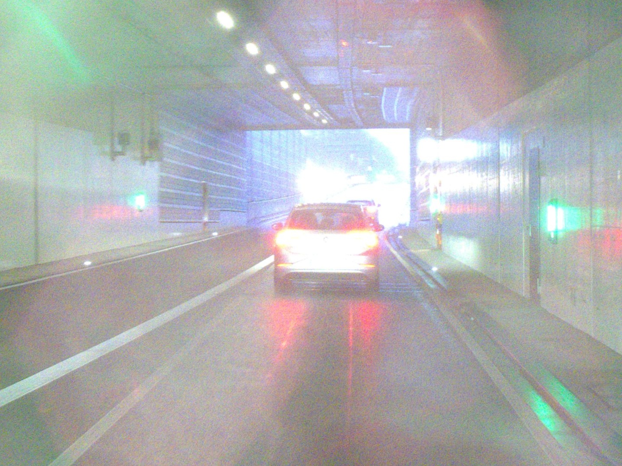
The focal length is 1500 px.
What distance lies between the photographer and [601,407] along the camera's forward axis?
11.1m

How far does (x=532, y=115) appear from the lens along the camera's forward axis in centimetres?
2291

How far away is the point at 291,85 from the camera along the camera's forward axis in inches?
1841

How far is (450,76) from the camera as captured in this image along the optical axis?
43.5 metres

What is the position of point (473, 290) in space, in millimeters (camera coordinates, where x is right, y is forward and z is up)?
(2720, 25209, -954)

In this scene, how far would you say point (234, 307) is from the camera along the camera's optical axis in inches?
808

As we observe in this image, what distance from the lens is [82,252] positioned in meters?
34.6

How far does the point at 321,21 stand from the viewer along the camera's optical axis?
97.3 ft

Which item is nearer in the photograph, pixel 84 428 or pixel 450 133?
pixel 84 428

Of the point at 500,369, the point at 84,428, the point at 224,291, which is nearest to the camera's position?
the point at 84,428

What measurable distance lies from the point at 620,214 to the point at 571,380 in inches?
117

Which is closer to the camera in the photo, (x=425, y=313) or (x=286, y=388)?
(x=286, y=388)

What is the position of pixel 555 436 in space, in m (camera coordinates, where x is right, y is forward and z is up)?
(1.61, 9.91, -1.33)

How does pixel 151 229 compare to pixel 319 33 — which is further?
pixel 151 229

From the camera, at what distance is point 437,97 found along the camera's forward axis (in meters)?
51.7

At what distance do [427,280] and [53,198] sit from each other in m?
8.46

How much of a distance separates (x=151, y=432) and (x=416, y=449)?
67.6 inches

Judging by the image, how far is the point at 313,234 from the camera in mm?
22993

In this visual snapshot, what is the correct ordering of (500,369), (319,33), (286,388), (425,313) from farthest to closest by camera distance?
(319,33), (425,313), (500,369), (286,388)

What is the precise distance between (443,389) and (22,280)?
14507 millimetres

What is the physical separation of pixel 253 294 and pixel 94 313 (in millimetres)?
4395

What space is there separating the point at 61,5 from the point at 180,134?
2305cm

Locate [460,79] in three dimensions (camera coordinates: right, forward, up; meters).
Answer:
(3.87, 38.77, 3.94)
